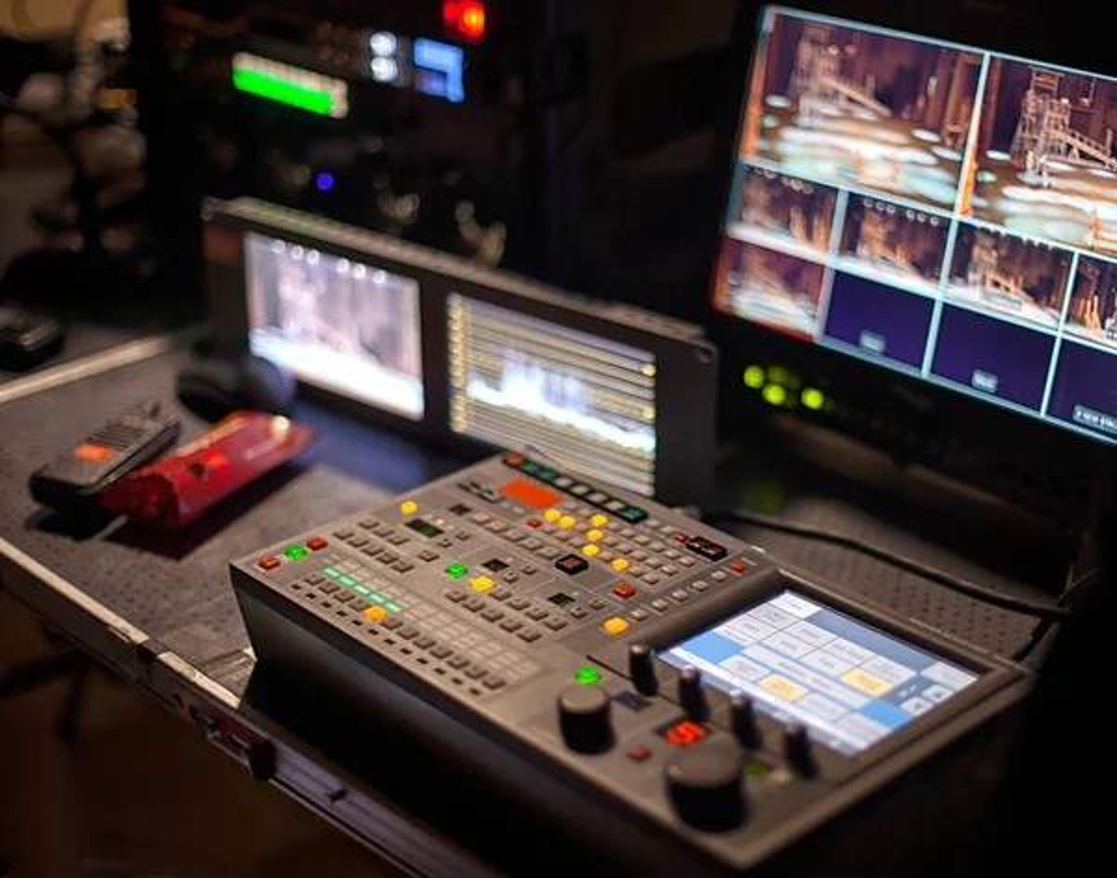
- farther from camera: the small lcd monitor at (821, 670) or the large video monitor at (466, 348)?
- The large video monitor
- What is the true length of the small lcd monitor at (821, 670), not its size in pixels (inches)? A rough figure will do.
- 7 inches
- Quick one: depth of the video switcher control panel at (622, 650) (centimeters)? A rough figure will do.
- 133 centimeters
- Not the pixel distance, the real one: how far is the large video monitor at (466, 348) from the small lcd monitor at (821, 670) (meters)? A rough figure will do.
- 0.47 meters
